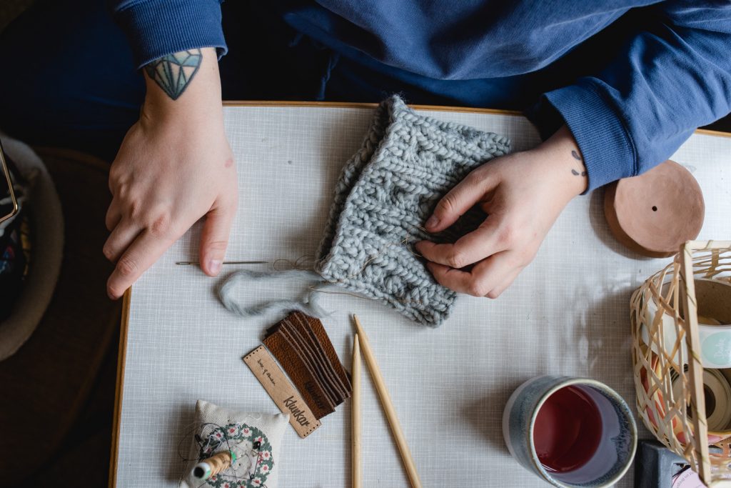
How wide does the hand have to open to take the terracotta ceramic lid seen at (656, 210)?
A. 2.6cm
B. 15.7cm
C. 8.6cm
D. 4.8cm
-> C
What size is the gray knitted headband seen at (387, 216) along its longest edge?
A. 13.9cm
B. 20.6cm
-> B
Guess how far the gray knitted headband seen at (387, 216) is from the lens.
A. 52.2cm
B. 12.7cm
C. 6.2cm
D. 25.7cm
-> A
